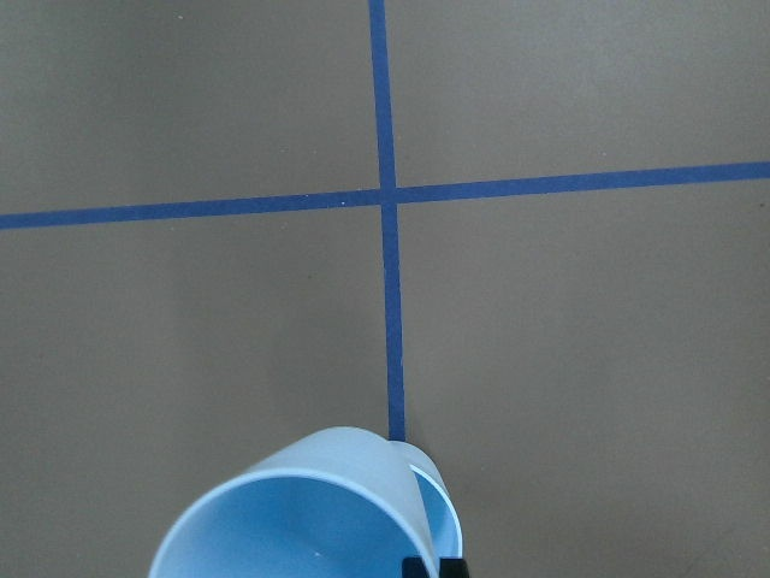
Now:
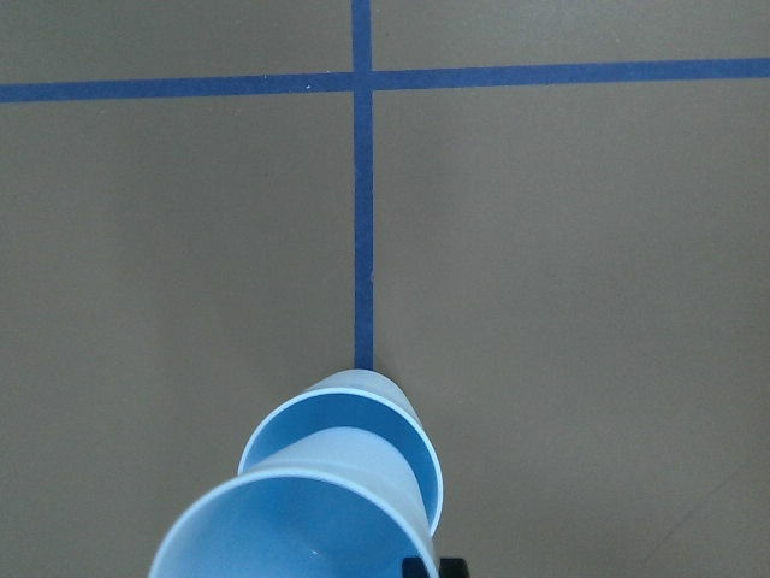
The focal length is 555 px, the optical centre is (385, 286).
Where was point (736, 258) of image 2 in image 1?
[721, 338]
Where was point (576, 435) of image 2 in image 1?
[587, 497]
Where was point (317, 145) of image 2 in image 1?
[351, 251]
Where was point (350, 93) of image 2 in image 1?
[378, 206]
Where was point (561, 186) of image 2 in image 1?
[562, 279]
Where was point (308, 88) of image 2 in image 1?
[343, 204]
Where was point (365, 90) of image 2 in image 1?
[391, 204]
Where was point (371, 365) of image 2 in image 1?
[403, 438]
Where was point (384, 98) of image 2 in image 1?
[407, 209]
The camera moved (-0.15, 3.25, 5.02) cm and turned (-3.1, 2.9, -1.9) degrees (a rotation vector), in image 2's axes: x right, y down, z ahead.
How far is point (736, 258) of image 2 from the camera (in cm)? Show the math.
Same point in image 1: (721, 338)
Lens distortion: small
Without the rotation = (721, 338) rotated by (3.1, -2.9, 1.9) degrees = (681, 317)
Shift in y = 317 - 258 = 59 px
Pixels from centre = 317 - 286 = 31 px
Depth = (focal length * move down - pixels from centre * move ahead) / shift = (555 * 3.25 - 31 * 5.02) / 59 = (1803.75 - 155.62) / 59 = 1648.13 / 59 = 27.9 cm
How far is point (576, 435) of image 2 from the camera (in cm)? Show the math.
Same point in image 1: (587, 497)
Lens distortion: small
Without the rotation = (587, 497) rotated by (3.1, -2.9, 1.9) degrees = (546, 466)
Shift in y = 466 - 435 = 31 px
Pixels from centre = 466 - 286 = 180 px
Depth = (focal length * move down - pixels from centre * move ahead) / shift = (555 * 3.25 - 180 * 5.02) / 31 = (1803.75 - 903.6) / 31 = 900.15 / 31 = 29.0 cm
